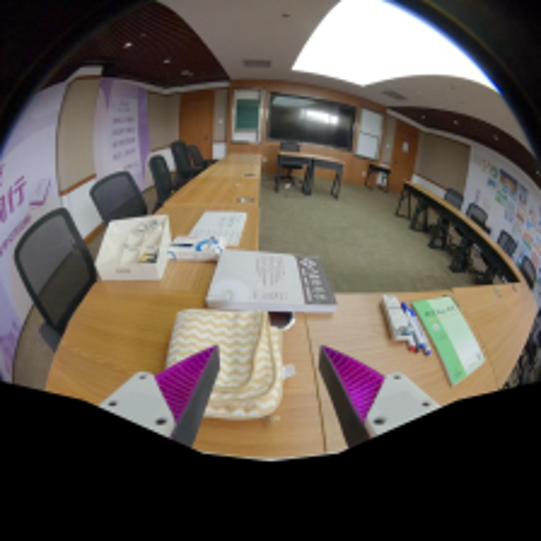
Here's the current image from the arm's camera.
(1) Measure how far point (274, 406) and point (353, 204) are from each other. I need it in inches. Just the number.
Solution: 161.3
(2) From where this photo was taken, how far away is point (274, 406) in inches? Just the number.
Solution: 10.2
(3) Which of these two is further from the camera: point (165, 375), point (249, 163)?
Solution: point (249, 163)
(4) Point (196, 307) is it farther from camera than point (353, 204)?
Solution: no
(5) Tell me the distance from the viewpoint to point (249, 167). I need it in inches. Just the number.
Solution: 70.7
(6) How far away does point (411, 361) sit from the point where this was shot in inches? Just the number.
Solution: 13.7
